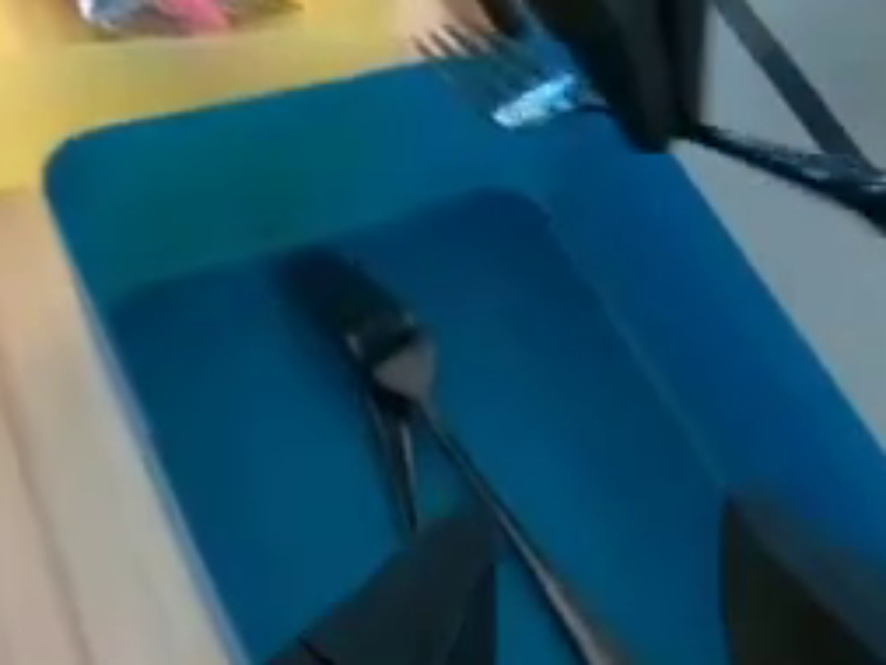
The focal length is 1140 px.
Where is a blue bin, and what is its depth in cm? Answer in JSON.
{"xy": [642, 400], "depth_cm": 39.0}
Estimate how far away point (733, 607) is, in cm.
10.1
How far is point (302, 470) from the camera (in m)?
0.346
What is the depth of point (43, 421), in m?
0.335
